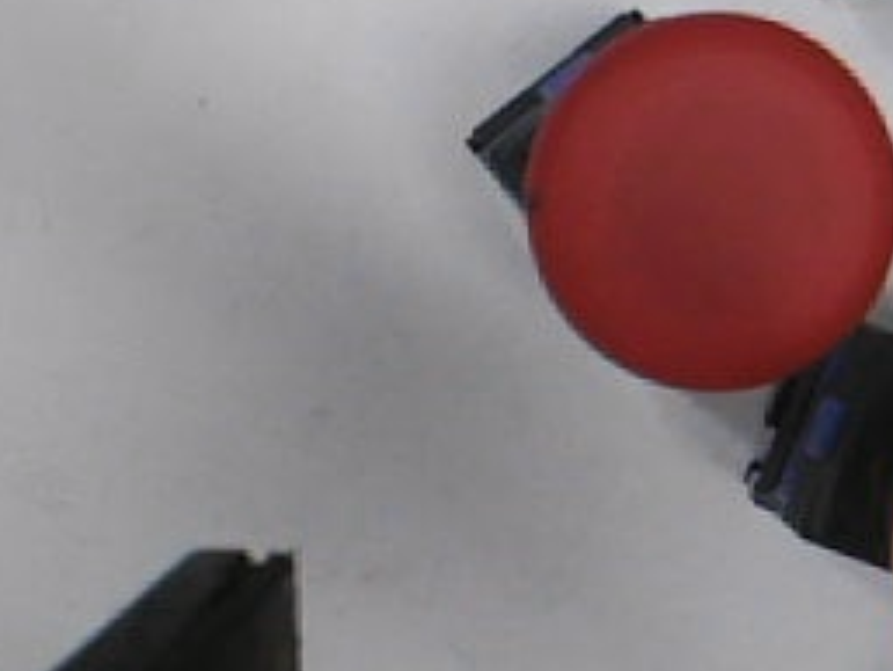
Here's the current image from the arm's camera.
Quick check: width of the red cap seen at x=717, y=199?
3.7 centimeters wide.
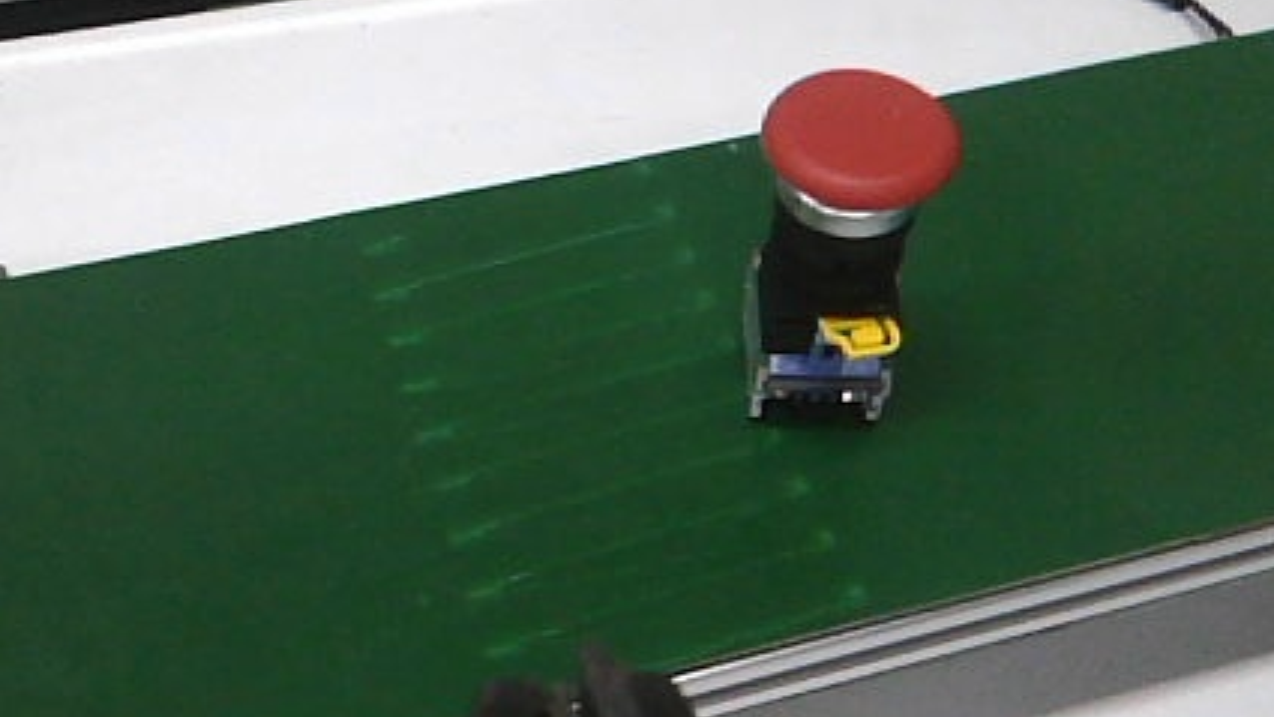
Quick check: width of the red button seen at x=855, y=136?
3.7 centimeters wide.
